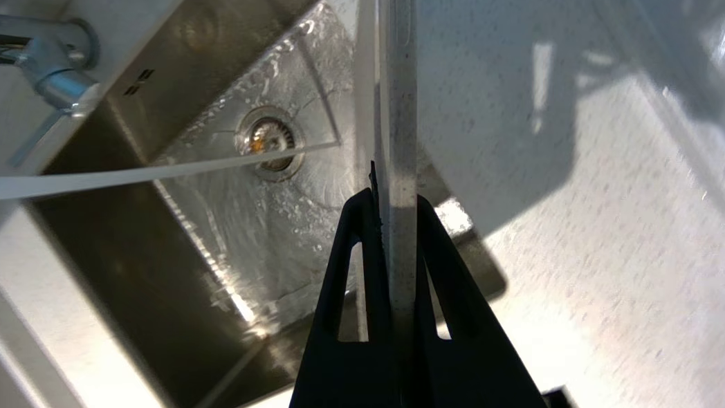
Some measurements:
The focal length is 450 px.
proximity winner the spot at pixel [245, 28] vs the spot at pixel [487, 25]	The spot at pixel [487, 25].
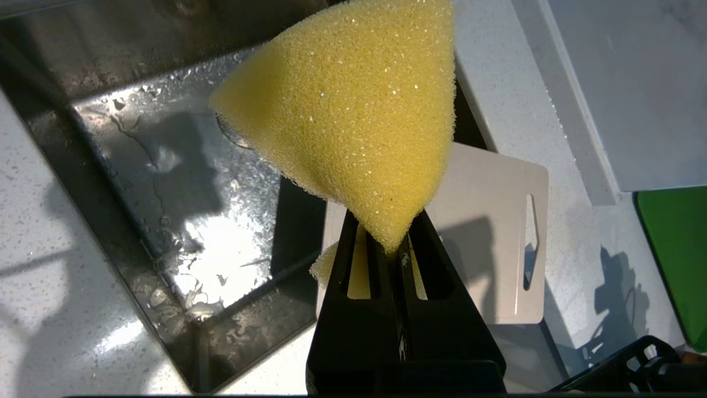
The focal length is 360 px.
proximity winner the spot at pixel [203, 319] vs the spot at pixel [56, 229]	The spot at pixel [56, 229].
